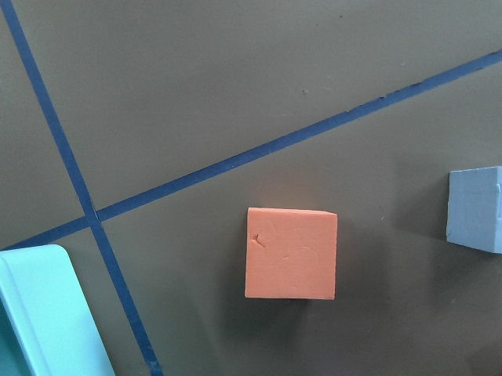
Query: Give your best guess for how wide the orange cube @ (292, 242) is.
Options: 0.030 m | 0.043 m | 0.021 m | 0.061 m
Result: 0.061 m
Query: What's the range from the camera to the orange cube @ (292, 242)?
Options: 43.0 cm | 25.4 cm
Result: 25.4 cm
